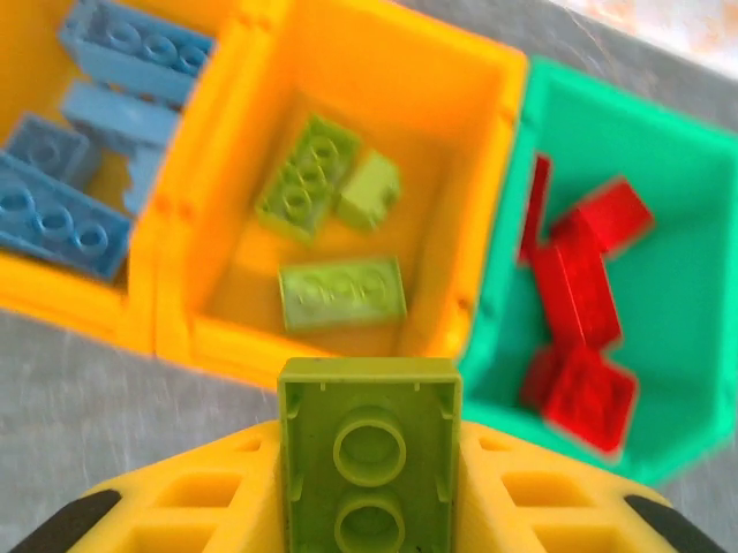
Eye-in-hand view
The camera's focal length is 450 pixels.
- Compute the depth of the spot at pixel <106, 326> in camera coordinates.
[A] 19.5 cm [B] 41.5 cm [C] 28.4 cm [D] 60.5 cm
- A
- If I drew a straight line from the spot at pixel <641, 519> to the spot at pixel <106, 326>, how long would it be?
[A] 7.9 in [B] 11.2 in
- A
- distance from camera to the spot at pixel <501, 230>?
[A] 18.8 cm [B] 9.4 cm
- A
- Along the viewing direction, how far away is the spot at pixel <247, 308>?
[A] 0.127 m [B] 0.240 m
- B
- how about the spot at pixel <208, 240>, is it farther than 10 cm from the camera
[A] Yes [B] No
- A
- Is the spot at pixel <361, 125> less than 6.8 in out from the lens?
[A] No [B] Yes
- A
